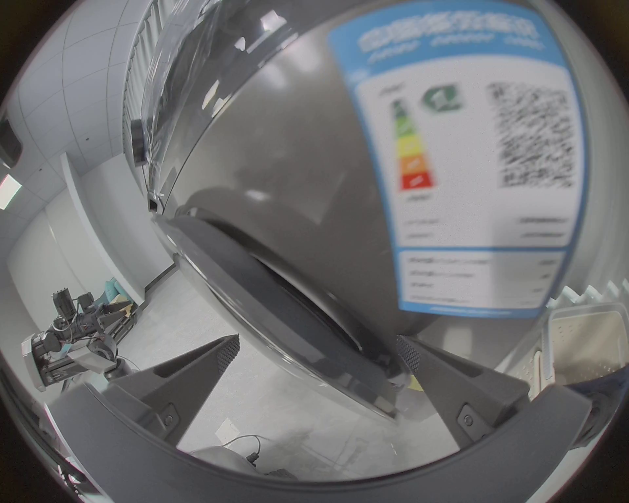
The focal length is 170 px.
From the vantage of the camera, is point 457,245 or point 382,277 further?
point 382,277

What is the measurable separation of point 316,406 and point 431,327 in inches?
25.88

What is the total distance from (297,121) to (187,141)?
8.4 centimetres

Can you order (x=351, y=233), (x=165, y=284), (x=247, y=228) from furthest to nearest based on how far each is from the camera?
(x=165, y=284) → (x=247, y=228) → (x=351, y=233)

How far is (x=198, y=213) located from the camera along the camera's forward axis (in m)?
0.135

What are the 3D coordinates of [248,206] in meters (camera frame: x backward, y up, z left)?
(-0.087, 0.024, 0.036)

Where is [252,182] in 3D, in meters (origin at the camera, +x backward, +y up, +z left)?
(-0.074, 0.032, 0.029)

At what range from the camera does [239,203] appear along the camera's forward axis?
90 millimetres

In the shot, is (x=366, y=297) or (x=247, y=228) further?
(x=247, y=228)

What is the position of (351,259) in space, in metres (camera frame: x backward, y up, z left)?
(-0.071, -0.003, -0.015)

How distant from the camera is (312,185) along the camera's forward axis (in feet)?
0.194

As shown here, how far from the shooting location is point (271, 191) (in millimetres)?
71

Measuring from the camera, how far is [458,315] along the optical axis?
0.186 feet

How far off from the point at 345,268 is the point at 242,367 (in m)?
0.932

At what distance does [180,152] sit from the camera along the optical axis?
0.089 metres

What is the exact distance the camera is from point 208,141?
2.80 inches

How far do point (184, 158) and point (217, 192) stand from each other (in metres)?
0.039

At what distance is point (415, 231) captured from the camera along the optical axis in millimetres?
49

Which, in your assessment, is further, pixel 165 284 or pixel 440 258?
pixel 165 284

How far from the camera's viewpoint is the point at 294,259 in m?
0.094

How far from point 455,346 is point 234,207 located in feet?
0.490

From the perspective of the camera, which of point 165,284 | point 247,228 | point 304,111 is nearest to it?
point 304,111

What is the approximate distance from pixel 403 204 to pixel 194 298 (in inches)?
79.67
